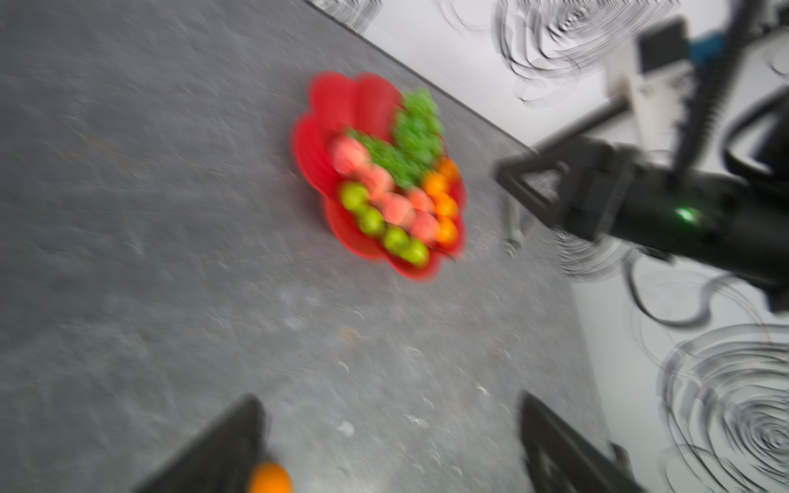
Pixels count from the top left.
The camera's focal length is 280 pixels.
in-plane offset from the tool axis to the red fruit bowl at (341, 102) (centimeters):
left 6.0 and up 8.6
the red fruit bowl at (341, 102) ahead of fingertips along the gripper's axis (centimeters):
31.3
